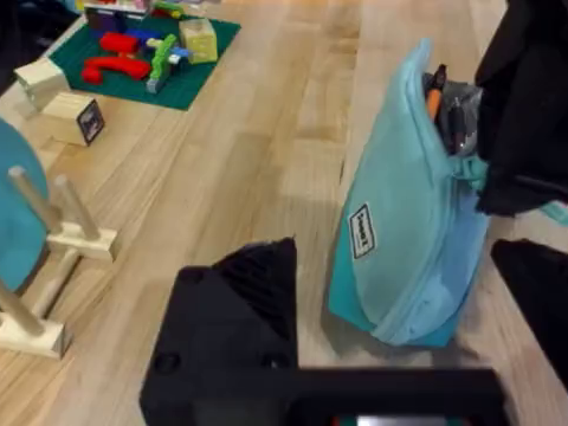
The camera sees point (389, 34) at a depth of 49.9 cm.
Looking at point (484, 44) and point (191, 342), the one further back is point (484, 44).
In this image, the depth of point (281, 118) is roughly 39.6 cm.
